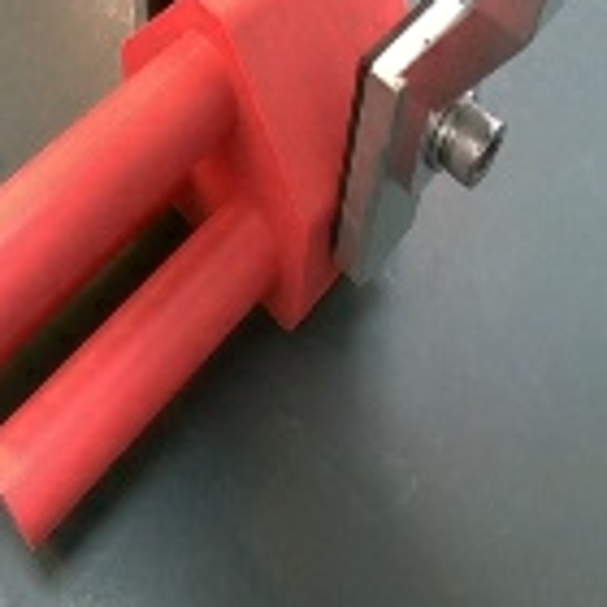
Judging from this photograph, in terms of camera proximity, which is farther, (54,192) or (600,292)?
(600,292)

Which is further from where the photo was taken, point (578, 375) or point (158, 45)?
point (578, 375)

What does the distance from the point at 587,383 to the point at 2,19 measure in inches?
6.27

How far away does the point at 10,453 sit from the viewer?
106mm

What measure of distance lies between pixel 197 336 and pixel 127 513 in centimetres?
2.9

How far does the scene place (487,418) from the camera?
147 mm

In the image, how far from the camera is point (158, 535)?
12.6cm

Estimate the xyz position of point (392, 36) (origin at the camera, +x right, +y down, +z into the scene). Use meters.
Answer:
(0.014, -0.031, 0.107)

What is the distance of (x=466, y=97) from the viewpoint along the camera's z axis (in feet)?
0.368

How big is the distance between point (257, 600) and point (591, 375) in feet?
0.270

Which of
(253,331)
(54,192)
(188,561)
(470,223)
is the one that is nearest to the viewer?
(54,192)

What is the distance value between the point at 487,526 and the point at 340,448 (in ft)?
0.099

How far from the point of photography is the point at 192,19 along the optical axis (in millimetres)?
116

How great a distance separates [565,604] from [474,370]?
0.038 m

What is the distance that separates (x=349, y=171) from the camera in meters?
0.120

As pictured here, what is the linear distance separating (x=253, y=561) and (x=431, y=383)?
4.8cm

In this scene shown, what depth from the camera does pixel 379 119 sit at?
0.353ft

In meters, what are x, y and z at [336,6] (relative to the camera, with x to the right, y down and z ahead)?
(0.006, -0.041, 0.125)

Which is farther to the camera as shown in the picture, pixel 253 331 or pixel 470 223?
pixel 470 223

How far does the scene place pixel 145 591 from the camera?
4.77 inches

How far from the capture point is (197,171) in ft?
0.455

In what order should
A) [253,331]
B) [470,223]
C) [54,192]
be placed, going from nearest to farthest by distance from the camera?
[54,192], [253,331], [470,223]

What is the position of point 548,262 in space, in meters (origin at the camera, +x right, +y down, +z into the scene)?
(0.057, -0.007, 0.167)
